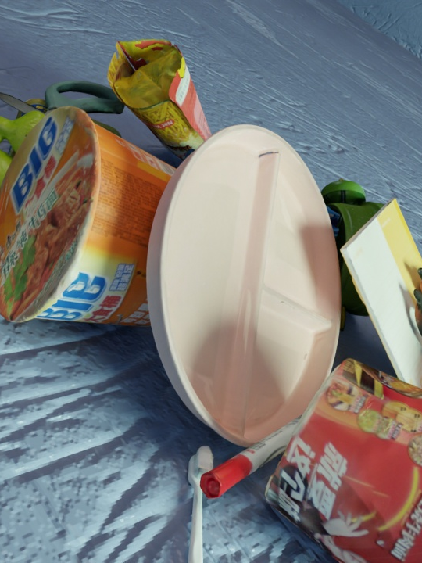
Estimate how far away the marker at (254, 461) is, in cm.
48.7
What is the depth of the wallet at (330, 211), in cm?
67.6
